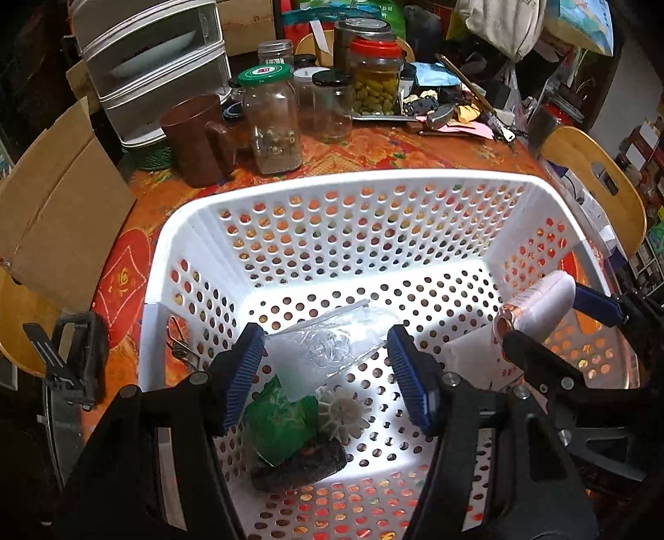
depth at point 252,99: 9 in
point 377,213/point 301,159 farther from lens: point 301,159
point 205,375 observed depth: 3 in
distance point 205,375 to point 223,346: 5 in
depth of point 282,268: 8 in
